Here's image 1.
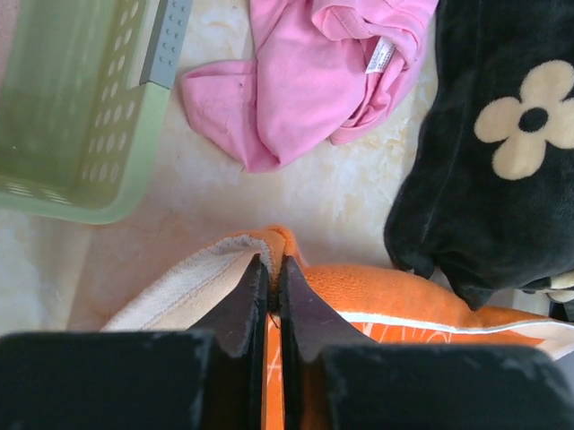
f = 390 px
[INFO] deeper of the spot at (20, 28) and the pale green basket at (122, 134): the spot at (20, 28)
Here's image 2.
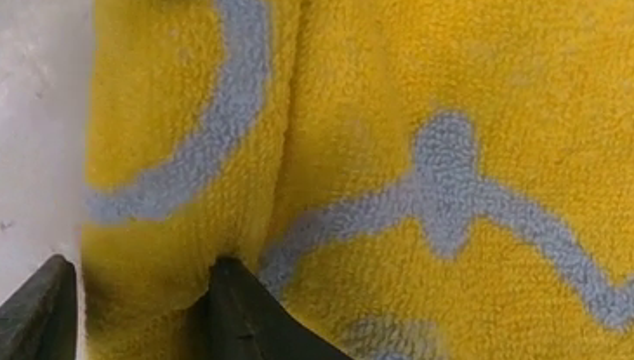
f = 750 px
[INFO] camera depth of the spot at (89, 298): 13.7 cm
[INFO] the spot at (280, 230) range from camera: 14.4 cm
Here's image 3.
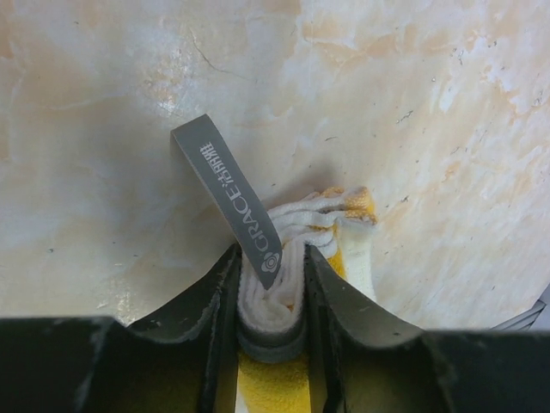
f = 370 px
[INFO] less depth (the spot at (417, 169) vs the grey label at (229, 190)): the grey label at (229, 190)
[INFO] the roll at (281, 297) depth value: 12.1 cm
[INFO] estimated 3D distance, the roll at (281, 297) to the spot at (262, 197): 4.2 cm
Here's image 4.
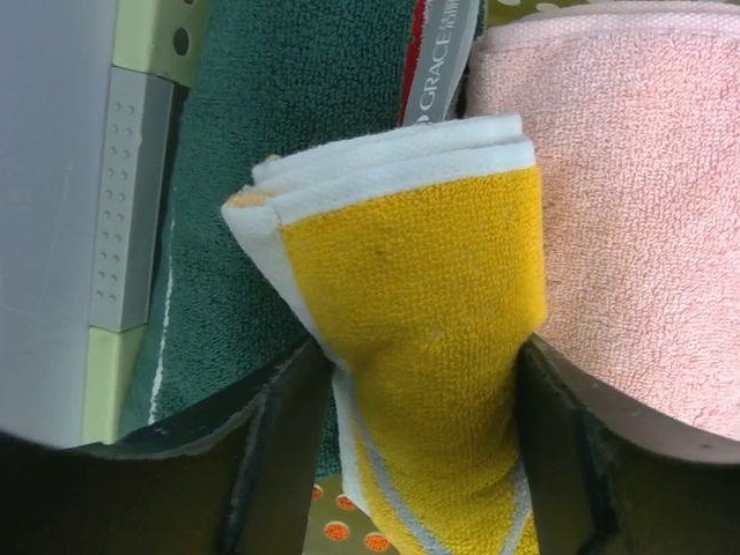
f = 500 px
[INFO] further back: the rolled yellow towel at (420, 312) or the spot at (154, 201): the spot at (154, 201)
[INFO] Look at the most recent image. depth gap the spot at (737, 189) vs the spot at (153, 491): 6.7 cm
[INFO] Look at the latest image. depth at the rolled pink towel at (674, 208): 12.3 cm
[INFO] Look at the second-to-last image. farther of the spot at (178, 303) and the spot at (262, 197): the spot at (262, 197)
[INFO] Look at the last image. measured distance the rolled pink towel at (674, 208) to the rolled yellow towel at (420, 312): 7.5 cm
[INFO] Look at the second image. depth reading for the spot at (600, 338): 15.8 cm
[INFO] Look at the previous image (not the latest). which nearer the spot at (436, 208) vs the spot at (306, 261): the spot at (306, 261)
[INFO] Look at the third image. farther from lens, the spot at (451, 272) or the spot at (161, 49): the spot at (451, 272)
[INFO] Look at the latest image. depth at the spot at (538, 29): 13.0 cm
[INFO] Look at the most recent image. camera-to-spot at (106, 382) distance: 17.9 cm
